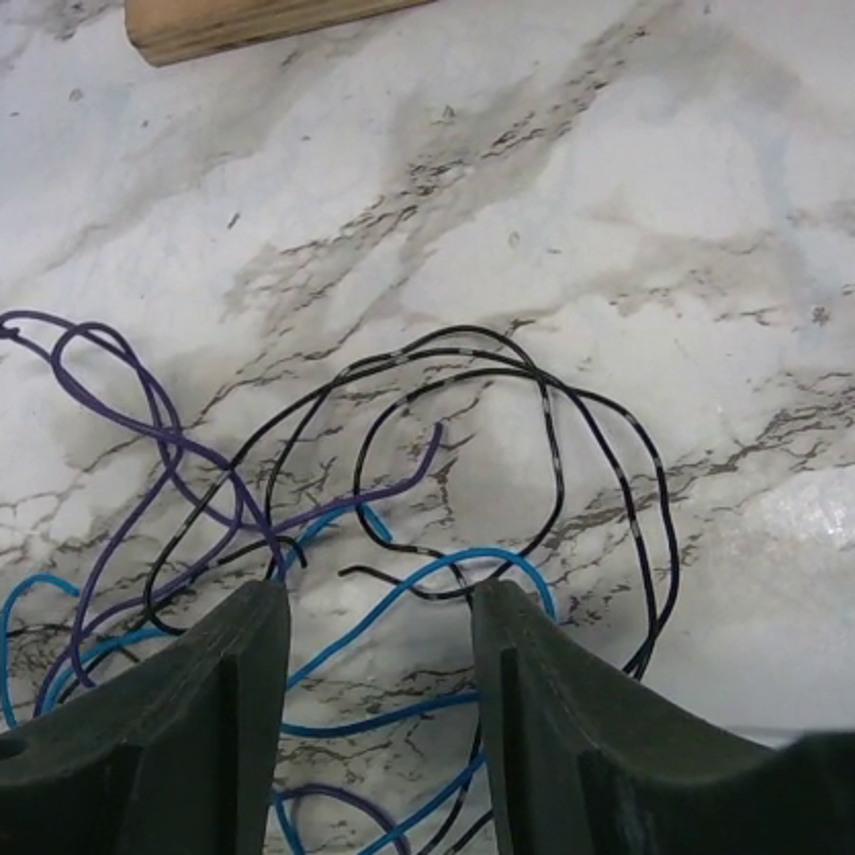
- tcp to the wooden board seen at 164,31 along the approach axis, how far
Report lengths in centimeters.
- The wooden board seen at 164,31: 15.3 cm.
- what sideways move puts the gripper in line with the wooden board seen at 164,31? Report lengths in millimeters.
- Something like 60 mm left.
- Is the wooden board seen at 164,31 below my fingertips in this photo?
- No.
